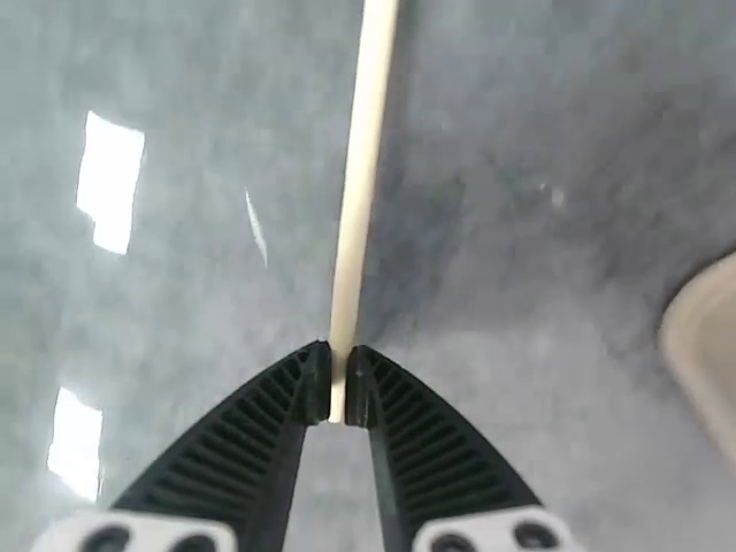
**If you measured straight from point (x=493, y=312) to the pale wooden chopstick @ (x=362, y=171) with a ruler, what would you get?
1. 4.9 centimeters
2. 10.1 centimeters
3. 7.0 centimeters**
1

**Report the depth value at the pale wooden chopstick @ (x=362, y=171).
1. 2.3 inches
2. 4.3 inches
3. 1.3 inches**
2

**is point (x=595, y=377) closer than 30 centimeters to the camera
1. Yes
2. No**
1

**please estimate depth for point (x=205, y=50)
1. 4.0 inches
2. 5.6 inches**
1

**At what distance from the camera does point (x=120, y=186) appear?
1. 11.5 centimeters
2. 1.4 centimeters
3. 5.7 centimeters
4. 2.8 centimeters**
1

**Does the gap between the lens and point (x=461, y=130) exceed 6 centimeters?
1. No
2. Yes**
2

